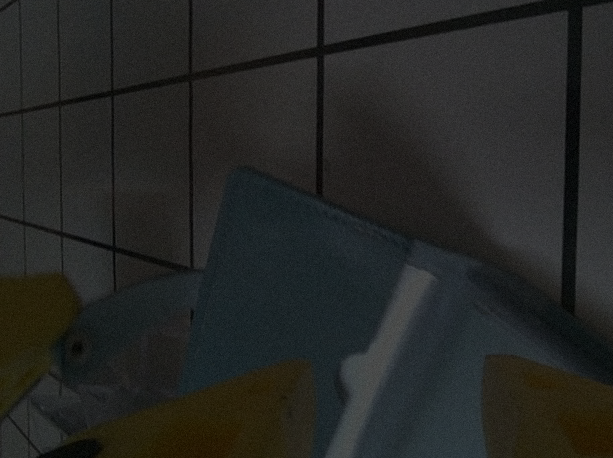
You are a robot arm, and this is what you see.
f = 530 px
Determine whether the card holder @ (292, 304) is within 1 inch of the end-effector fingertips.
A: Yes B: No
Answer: B
